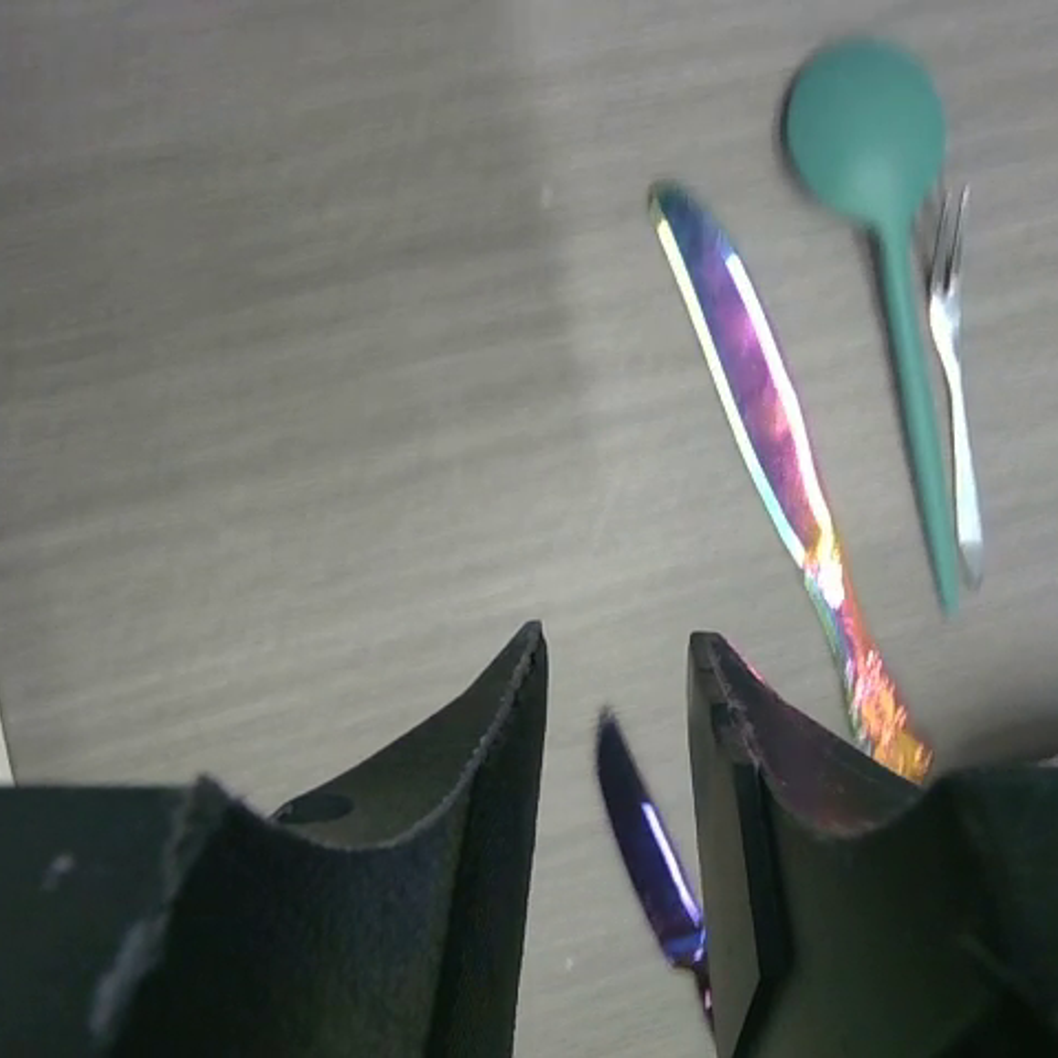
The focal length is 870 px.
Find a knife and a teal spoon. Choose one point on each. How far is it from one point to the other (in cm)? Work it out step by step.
Knife: pixel (726, 318), depth ≈ 24.2 cm
Teal spoon: pixel (865, 122), depth ≈ 22.4 cm
Offset across the image ≈ 5.9 cm
Depth offset = 24.2 − 22.4 = 1.8 cm
Straight-line distance = √(offset across the image² + depth offset²) = √(5.9² + 1.8²) = 6.2 cm
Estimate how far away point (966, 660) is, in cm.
30.3
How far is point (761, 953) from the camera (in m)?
0.068
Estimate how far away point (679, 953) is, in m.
0.326
